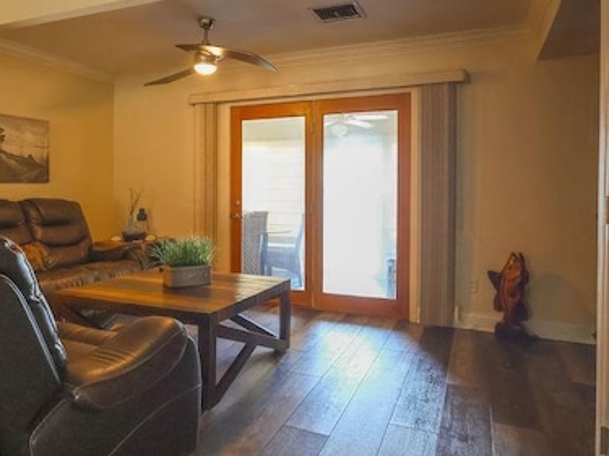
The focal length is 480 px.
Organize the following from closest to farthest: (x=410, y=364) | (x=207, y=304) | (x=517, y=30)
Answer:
(x=207, y=304), (x=410, y=364), (x=517, y=30)

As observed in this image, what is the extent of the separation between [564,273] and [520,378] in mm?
1269

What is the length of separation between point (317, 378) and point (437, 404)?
2.21 ft

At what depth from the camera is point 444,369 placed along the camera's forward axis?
10.6ft

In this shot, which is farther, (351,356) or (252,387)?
(351,356)

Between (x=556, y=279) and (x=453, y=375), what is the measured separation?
1.47 metres

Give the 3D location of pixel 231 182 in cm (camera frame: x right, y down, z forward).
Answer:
(-77, -47, 490)

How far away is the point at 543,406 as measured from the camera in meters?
2.77

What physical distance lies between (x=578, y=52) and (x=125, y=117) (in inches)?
170

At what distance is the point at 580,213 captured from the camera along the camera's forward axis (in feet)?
13.0

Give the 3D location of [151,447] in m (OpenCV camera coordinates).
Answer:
(-0.56, 0.79, 1.75)

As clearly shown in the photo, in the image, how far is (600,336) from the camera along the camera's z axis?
1.82m

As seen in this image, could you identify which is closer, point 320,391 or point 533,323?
point 320,391

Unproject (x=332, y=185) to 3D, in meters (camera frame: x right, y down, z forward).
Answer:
(0.24, -0.40, 4.56)

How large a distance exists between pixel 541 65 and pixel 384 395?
2824 millimetres

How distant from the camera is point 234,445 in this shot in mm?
2175

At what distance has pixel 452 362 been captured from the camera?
3374 mm

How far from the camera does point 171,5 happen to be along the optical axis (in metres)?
3.15

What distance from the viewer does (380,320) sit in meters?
4.37

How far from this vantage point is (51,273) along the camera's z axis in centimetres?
360

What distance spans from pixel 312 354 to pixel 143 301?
131 cm

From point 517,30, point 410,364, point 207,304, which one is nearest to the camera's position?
point 207,304

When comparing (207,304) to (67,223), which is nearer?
(207,304)
